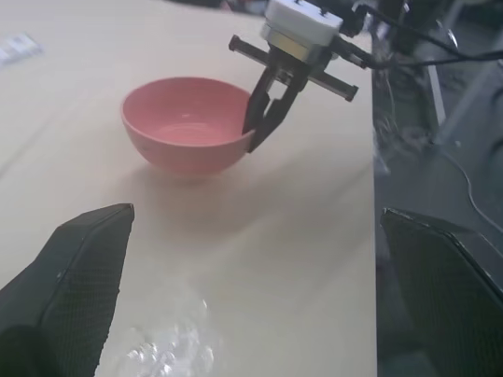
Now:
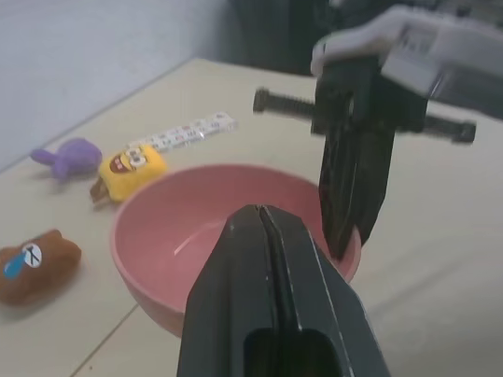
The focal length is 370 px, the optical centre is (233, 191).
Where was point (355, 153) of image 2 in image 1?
moved
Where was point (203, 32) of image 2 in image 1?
out of view
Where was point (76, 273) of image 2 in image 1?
out of view
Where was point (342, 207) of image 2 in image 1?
moved
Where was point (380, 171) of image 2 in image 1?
moved
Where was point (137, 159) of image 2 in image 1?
out of view
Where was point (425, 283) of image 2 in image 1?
[245, 196]
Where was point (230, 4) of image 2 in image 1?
out of view
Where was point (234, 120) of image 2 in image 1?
[37, 45]
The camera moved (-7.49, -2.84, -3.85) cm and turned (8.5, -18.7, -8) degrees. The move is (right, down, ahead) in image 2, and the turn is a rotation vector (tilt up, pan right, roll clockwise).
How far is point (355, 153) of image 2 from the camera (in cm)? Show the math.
Match in image 1: it moved, so can't triangulate
Depth ≈ 17.3 cm
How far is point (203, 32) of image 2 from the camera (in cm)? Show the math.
Match in image 1: out of view, so can't triangulate
Depth ≈ 93.9 cm
